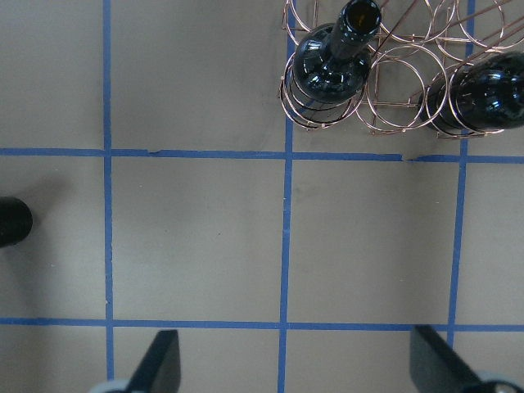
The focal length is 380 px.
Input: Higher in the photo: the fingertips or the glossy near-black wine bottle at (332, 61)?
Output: the glossy near-black wine bottle at (332, 61)
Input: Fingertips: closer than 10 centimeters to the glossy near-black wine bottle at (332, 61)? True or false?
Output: false
